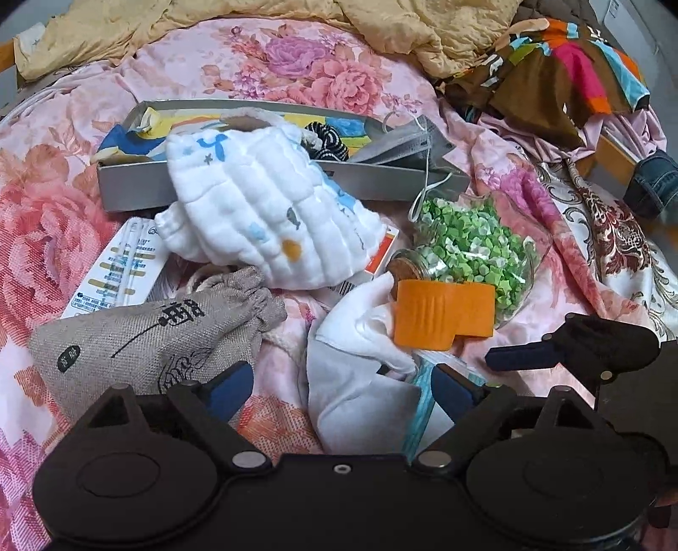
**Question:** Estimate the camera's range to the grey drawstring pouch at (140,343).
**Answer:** 11.0 cm.

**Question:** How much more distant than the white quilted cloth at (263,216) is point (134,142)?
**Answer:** The gap is 6.9 cm.

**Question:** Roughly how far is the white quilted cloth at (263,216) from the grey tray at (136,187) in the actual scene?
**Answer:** Close to 10.7 cm.

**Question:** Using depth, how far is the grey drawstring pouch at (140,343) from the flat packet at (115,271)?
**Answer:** I'd say 8.7 cm.

